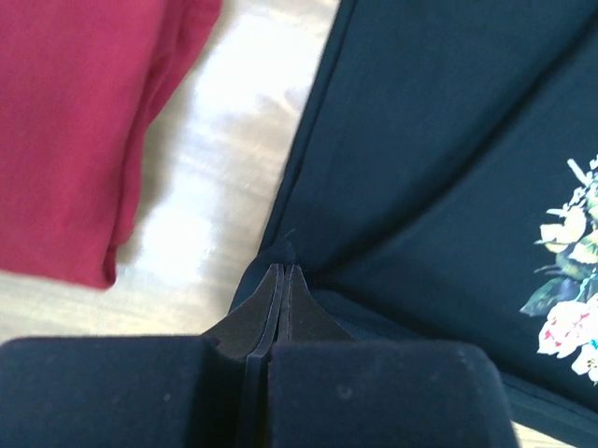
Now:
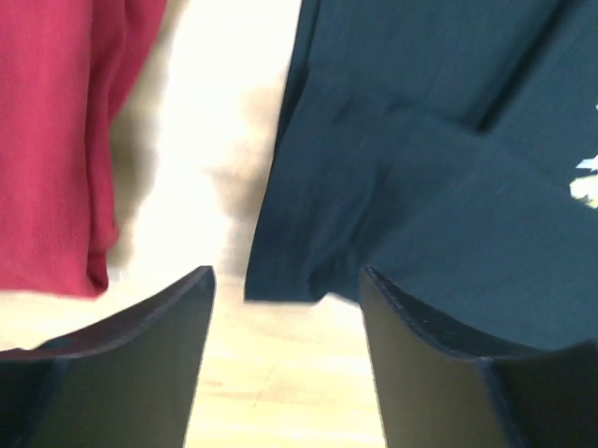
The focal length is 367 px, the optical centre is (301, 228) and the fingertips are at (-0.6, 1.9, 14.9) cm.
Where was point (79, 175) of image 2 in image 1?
[115, 175]
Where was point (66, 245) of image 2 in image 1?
[90, 237]
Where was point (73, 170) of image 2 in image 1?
[112, 171]
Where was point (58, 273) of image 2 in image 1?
[75, 263]
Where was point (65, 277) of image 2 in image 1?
[81, 267]
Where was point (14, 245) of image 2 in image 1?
[40, 234]
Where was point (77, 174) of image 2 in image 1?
[114, 173]
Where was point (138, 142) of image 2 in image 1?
[163, 150]
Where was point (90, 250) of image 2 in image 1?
[107, 244]
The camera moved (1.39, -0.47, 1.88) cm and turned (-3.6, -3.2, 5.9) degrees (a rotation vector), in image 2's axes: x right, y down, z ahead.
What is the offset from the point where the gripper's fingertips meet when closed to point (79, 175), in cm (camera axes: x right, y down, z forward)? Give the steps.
Match in image 1: (115, 175)
Lens distortion: small
Without the rotation = (115, 175) rotated by (3.6, 3.2, -5.9) degrees = (133, 171)
Shift in x = 133 - 79 = 54 px
Pixels from centre = 133 - 301 = -168 px
Depth = (focal length * move right - pixels from centre * move ahead) / shift = (367 * 1.39 - (-168) * 1.88) / 54 = (510.13 - (-315.84)) / 54 = 825.97 / 54 = 15.3 cm
Right of the camera = (x - centre x) * depth / focal length = (79 - 301) * 15.3 / 367 = -9.3 cm
Down from the camera = (y - centre y) * depth / focal length = (175 - 228) * 15.3 / 367 = -2.2 cm
From the fingertips = (right, down, depth) - fingertips = (-9.3, -2.2, 15.3) - (-0.6, 1.9, 14.9) = (-8.7, -4.1, 0.4) cm
Between the fingers? no
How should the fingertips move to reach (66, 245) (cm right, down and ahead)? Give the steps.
Match in image 1: (90, 237)
Lens distortion: small
Without the rotation = (90, 237) rotated by (3.6, 3.2, -5.9) degrees = (117, 234)
Shift in x = 117 - 66 = 51 px
Pixels from centre = 117 - 301 = -184 px
Depth = (focal length * move right - pixels from centre * move ahead) / shift = (367 * 1.39 - (-184) * 1.88) / 51 = (510.13 - (-345.92)) / 51 = 856.05 / 51 = 16.8 cm
Right of the camera = (x - centre x) * depth / focal length = (66 - 301) * 16.8 / 367 = -10.8 cm
Down from the camera = (y - centre y) * depth / focal length = (245 - 228) * 16.8 / 367 = 0.8 cm
From the fingertips = (right, down, depth) - fingertips = (-10.8, 0.8, 16.8) - (-0.6, 1.9, 14.9) = (-10.2, -1.1, 1.9) cm
Between the fingers? no
